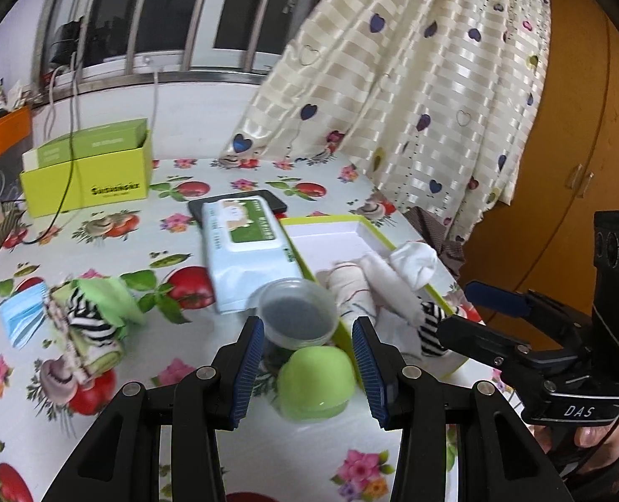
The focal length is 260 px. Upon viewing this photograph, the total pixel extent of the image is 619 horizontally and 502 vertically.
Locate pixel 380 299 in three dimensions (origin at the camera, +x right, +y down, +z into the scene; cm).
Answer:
(7.7, 5.3, 27.0)

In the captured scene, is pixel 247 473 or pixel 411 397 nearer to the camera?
pixel 411 397

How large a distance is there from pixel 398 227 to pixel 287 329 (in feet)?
1.093

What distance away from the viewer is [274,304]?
8.30 inches

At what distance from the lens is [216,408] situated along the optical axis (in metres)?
0.064

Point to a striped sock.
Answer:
(87, 326)

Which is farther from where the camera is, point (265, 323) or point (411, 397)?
point (265, 323)

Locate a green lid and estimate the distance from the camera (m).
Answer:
(316, 381), 0.161 m

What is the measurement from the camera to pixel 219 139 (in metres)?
0.544

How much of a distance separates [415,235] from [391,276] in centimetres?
20.0

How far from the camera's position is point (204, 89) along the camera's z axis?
45.2 centimetres

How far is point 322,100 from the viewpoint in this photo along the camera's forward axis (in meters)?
0.505

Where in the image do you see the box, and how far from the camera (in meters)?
(329, 235), 0.415 meters

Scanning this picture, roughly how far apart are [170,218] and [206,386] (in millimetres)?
357

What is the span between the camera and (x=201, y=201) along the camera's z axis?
0.392m

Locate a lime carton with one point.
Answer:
(89, 173)

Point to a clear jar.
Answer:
(297, 316)

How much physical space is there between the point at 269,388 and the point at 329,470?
0.301 feet

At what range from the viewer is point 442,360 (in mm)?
260

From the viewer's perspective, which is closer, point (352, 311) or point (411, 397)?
point (411, 397)

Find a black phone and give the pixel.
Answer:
[271, 201]

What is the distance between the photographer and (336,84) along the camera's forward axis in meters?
0.477

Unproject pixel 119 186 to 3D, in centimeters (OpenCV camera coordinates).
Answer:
(-32.6, -11.4, 34.6)
